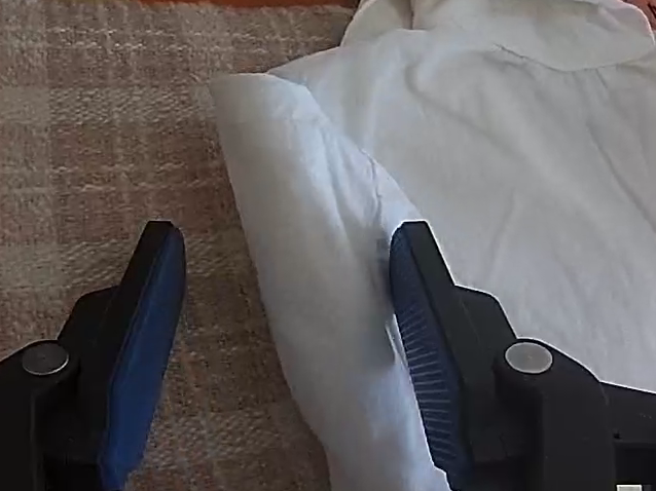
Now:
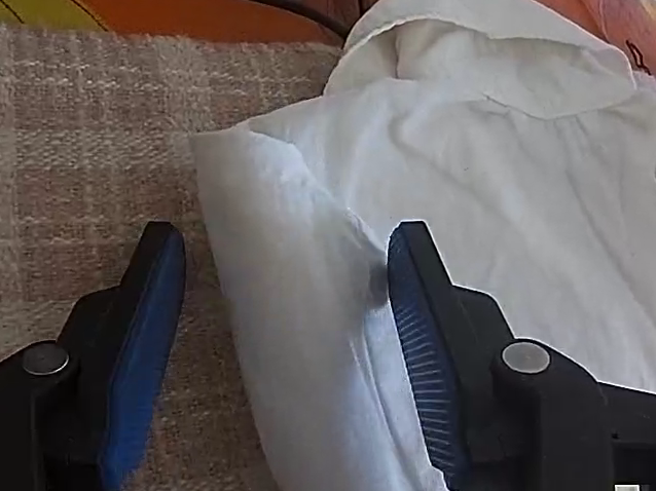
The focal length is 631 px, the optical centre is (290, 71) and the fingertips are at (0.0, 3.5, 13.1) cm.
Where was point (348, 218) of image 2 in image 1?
[365, 162]
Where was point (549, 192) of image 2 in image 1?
[569, 139]
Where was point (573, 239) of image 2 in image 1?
[595, 184]
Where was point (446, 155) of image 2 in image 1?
[462, 102]
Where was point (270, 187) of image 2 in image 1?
[286, 126]
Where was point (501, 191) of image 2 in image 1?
[519, 136]
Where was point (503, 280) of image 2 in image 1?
[522, 222]
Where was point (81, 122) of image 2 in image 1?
[110, 81]
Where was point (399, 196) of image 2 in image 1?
[415, 141]
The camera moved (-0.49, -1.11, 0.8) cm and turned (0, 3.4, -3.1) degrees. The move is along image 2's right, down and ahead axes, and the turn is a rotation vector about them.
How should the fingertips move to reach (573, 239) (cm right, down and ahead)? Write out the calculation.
In image 1: (595, 184)
Lens distortion: too large to triangulate
Depth ≈ 16.5 cm
Right of the camera ≈ 8.2 cm
Down from the camera ≈ 4.9 cm
From the fingertips = (right, down, depth) − fingertips = (8.2, 4.9, 16.5) − (0.0, 3.5, 13.1) = (8.2, 1.4, 3.4) cm
Between the fingers? no
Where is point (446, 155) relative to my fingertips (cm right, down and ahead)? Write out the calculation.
In image 1: (462, 102)
Lens distortion: small
Corrected for the turn = (462, 102) rotated by (0, -3.4, 3.1) degrees = (420, 110)
Parallax in y = 110 − 155 = -45 px
Pixels from centre = 110 − 71 = 39 px
Depth = (focal length × move down − pixels from centre × move ahead) / parallax = (631 × (-1.11) − 39 × 0.8) / (-45) = (-700.41 − 31.2) / (-45) = -731.61 / (-45) = 16.3 cm
Right of the camera = (x − centre x) × depth / focal length = (446 − 290) × 16.3 / 631 = 4.0 cm
Down from the camera = (y − centre y) × depth / focal length = (155 − 71) × 16.3 / 631 = 2.2 cm
From the fingertips = (right, down, depth) − fingertips = (4.0, 2.2, 16.3) − (0.0, 3.5, 13.1) = (4.0, -1.3, 3.2) cm
Between the fingers? no
